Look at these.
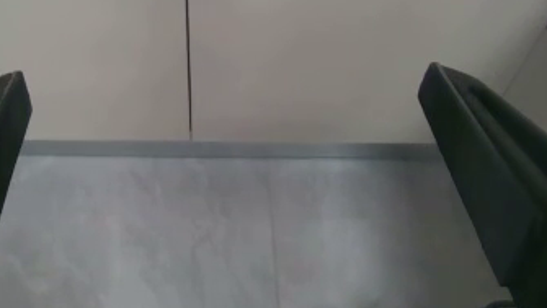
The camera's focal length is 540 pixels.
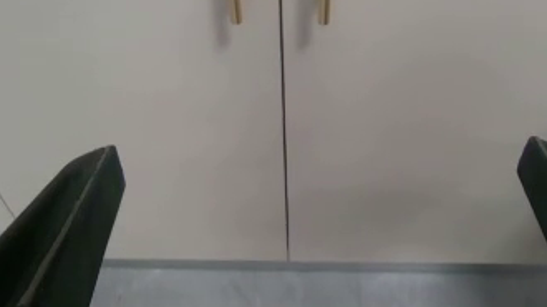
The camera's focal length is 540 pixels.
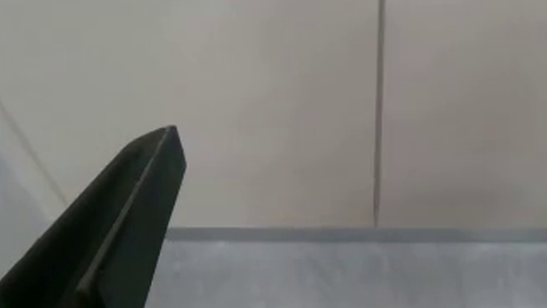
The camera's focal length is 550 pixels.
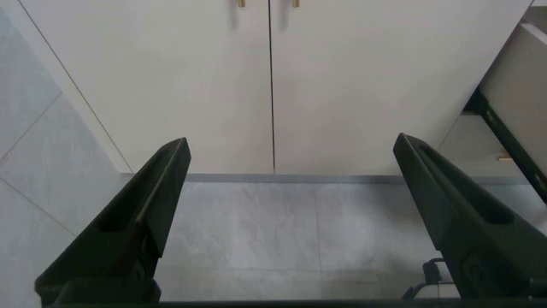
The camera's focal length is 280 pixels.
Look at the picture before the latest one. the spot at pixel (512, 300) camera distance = 27.9 inches
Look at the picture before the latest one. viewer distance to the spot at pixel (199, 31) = 19.2 inches
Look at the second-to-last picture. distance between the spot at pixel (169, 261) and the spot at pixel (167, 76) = 13.9 inches
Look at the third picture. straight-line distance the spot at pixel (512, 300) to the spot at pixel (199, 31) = 21.3 inches
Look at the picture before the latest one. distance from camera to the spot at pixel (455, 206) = 25.7 inches
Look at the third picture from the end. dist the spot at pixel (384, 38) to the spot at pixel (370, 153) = 6.5 inches
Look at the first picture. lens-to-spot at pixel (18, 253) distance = 27.2 inches
